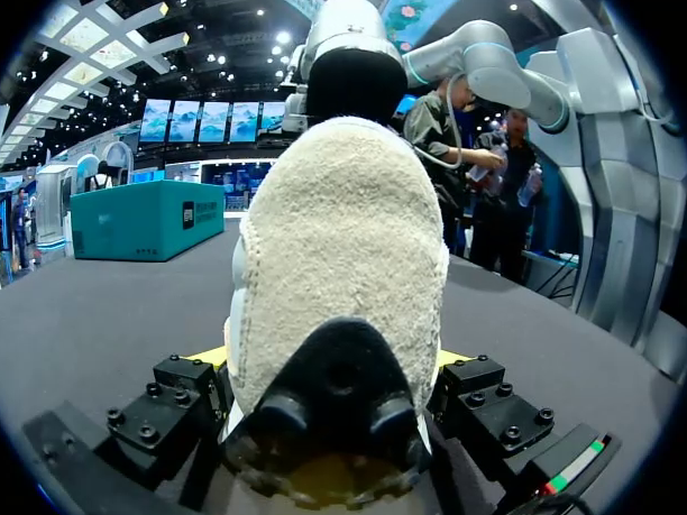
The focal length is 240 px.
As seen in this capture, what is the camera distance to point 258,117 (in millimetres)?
4751

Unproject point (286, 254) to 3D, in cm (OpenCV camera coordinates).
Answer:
(-1.4, -0.1, 5.9)

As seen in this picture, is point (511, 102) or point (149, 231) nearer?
point (149, 231)

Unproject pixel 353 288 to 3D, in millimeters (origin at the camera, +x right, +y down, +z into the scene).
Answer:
(2, 8, 57)

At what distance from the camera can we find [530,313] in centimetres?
22.3

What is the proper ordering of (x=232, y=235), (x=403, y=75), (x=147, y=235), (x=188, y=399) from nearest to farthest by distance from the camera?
1. (x=188, y=399)
2. (x=403, y=75)
3. (x=147, y=235)
4. (x=232, y=235)

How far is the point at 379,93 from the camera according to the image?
132 mm

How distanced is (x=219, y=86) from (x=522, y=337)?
22.284 feet

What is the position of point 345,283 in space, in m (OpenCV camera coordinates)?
(0.000, 0.006, 0.058)

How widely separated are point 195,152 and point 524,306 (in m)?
6.35

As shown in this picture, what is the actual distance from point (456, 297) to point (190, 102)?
6.87 m

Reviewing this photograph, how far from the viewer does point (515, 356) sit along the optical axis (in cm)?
14.5

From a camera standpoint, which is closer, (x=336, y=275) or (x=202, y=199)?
(x=336, y=275)

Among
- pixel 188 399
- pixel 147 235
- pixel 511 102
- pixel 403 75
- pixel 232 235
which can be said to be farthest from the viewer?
pixel 232 235

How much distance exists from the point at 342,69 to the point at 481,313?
0.863 feet

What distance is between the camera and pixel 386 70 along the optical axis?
116 mm

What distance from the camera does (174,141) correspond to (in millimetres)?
4318

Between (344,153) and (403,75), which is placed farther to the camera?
(403,75)

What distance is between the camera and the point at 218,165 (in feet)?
15.72

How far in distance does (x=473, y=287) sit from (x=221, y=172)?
5843 millimetres

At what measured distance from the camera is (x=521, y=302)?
0.26m

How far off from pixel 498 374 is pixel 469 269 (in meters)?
0.41

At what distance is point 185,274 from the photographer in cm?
27.9
